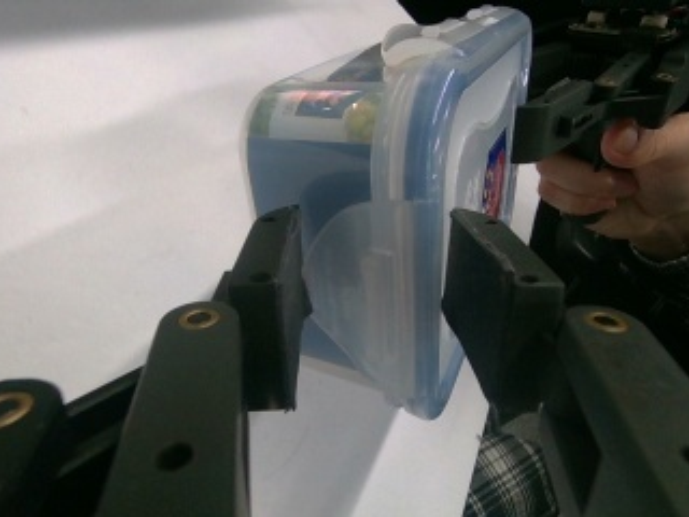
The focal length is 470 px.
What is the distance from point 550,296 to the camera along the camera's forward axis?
7.9 centimetres

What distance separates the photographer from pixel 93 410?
71mm

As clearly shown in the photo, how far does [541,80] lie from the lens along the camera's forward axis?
0.757 ft

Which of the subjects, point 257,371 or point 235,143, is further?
point 235,143

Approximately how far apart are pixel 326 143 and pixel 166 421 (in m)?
0.08

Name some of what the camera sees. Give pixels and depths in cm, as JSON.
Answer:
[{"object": "container", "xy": [395, 194], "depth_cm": 11.0}]

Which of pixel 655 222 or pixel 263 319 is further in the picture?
pixel 655 222

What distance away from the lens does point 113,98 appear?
188 millimetres

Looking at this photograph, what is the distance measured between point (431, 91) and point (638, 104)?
0.421ft

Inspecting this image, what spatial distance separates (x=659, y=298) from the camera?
1.045ft

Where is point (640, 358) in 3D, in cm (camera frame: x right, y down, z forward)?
(4.3, 1.4, 6.7)

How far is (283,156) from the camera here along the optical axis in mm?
133

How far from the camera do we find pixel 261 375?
0.09 metres

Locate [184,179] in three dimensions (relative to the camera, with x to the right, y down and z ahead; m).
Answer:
(-0.065, -0.032, 0.189)

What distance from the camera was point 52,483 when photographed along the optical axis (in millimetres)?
60

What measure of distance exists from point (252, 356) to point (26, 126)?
0.435ft

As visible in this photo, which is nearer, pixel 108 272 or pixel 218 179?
pixel 108 272

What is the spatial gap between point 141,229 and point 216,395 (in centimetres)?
12.1
